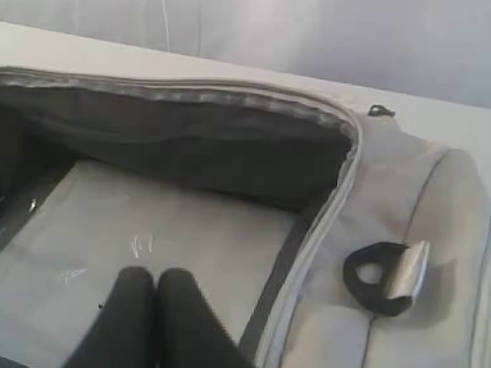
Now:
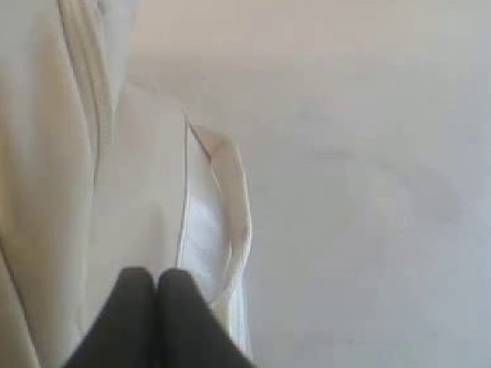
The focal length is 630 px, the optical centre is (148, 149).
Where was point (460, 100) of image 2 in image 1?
out of view
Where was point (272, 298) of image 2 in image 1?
out of view
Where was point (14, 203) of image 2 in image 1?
out of view
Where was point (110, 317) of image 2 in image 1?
on the gripper
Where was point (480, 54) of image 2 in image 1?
out of view
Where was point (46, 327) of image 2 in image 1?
out of view
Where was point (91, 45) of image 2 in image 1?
out of view
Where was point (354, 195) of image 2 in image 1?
out of view
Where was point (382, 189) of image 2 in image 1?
out of view
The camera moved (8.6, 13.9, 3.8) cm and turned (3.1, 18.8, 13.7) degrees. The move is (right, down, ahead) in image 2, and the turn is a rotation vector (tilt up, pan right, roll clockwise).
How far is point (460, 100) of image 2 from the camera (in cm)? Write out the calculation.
Match in image 1: out of view, so can't triangulate
Depth ≈ 45.0 cm
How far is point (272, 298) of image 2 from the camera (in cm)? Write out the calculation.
Match in image 1: out of view, so can't triangulate
Depth ≈ 31.7 cm
